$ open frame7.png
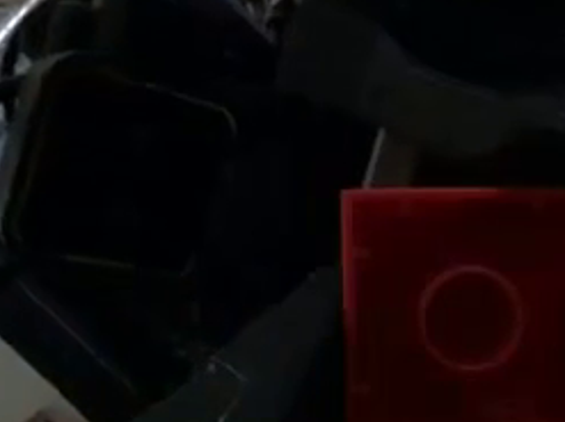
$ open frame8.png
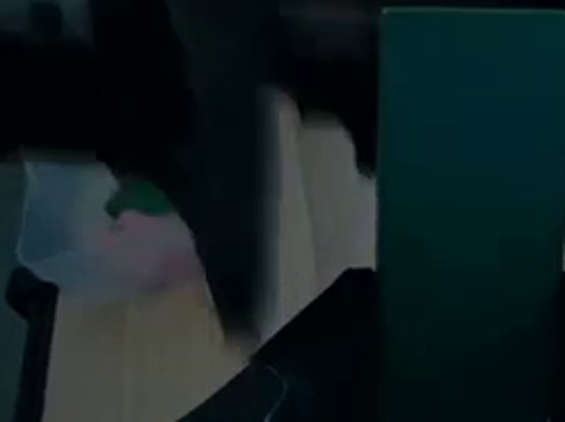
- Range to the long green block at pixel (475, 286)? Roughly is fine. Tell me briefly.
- Roughly 93 mm.
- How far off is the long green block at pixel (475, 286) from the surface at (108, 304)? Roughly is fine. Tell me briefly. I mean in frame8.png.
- Approximately 487 mm.
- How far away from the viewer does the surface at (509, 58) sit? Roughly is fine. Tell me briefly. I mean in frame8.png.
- About 84 mm from the camera.
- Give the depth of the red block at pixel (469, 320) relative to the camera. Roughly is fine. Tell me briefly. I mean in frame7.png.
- Looks like 86 mm.
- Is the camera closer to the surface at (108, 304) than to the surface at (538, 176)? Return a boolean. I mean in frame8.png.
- false
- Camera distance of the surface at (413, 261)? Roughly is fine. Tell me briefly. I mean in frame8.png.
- About 93 mm.
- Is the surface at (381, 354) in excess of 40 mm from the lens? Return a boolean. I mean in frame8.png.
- true
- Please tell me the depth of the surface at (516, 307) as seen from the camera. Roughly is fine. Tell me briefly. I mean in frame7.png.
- Somewhere near 85 mm.
